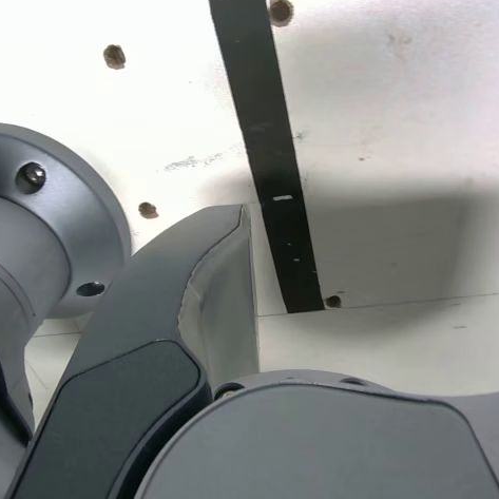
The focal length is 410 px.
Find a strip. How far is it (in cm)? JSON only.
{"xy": [240, 13], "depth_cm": 14.4}
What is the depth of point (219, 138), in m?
0.170
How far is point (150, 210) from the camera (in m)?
0.193
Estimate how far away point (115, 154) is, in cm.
17.9
